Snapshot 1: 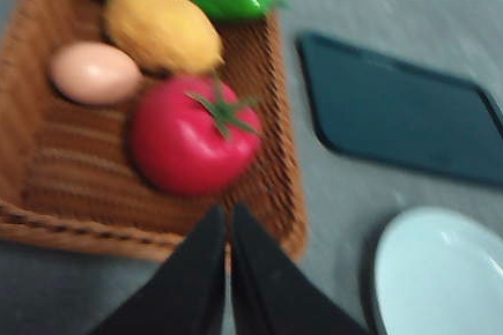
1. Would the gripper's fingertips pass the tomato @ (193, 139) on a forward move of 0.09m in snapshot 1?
no
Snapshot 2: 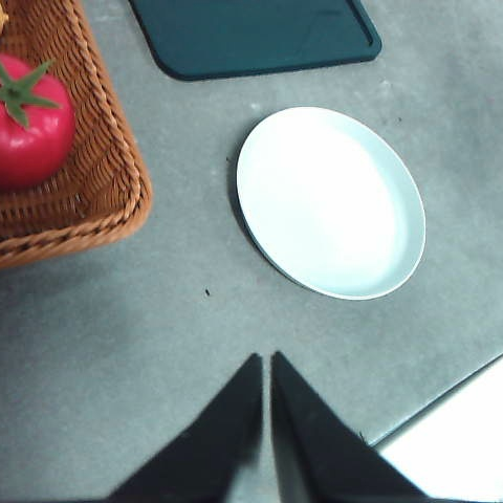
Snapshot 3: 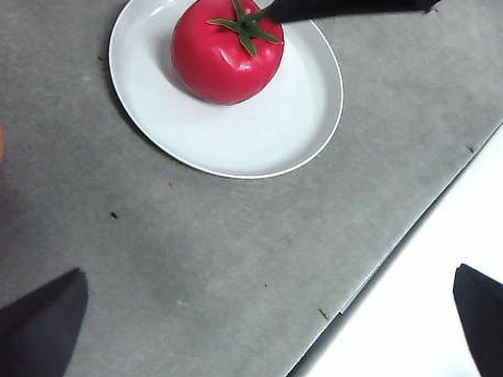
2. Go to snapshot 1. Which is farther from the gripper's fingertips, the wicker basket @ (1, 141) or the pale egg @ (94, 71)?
the pale egg
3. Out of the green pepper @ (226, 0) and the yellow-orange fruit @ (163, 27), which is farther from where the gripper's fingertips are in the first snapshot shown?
the green pepper
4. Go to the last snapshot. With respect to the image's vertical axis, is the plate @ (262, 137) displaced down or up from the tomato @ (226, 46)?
down
